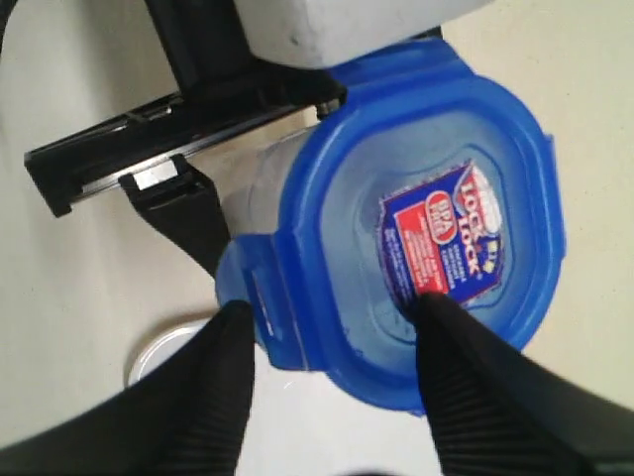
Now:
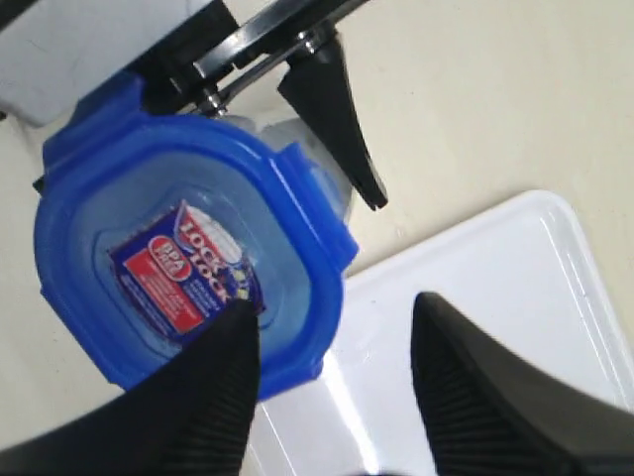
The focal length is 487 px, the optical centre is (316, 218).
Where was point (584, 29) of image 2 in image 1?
[559, 134]
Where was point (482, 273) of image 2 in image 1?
hidden
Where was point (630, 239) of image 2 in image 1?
[541, 330]
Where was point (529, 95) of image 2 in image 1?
hidden
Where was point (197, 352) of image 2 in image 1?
on the gripper
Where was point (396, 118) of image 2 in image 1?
hidden
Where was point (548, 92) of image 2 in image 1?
hidden
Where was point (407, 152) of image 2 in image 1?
hidden
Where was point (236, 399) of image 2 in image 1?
on the gripper
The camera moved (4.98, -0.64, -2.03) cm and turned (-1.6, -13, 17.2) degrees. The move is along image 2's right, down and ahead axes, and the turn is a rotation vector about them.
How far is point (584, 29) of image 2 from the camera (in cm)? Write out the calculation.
Same point in image 1: (559, 134)
Lens distortion: small
Corrected for the turn = (559, 134) rotated by (1.6, 13, -17.2) degrees = (672, 9)
Parallax in x = 672 − 584 = 88 px
Pixels from centre = 672 − 316 = 356 px
Depth = (focal length × move right − pixels from centre × move ahead) ÷ parallax = (487 × 4.98 − 356 × (-2.03)) ÷ 88 = (2425.26 − (-722.68)) ÷ 88 = 3147.94 ÷ 88 = 35.8 cm
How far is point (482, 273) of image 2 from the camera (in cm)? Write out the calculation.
Same point in image 1: hidden, so can't triangulate
Depth ≈ 34.5 cm
